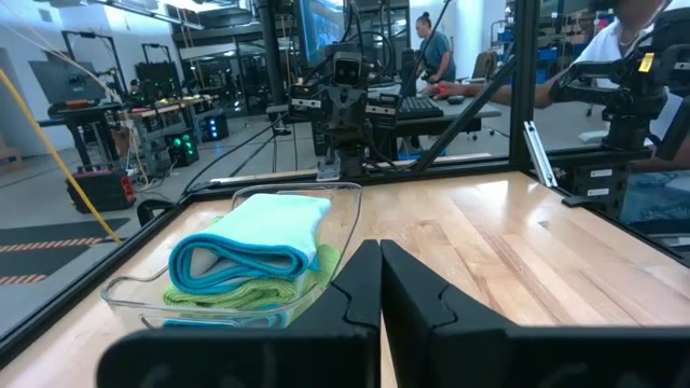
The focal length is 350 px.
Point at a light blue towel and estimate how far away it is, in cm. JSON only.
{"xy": [257, 246], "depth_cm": 24.9}
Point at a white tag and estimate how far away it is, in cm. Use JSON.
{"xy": [602, 172], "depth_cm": 75.3}
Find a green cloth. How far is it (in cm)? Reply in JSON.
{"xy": [262, 292], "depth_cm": 25.7}
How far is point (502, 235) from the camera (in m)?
0.48
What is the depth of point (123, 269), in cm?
50.0
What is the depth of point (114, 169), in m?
3.33
